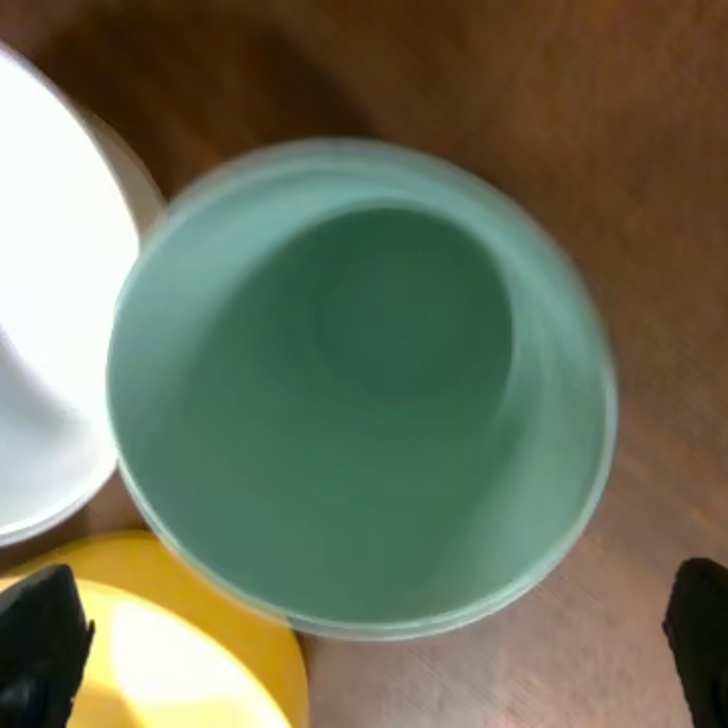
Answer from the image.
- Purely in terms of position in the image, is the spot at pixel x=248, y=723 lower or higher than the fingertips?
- lower
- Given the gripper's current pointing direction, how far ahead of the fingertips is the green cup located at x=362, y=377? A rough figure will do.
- 9cm
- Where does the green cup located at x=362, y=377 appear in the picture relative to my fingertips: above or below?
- above
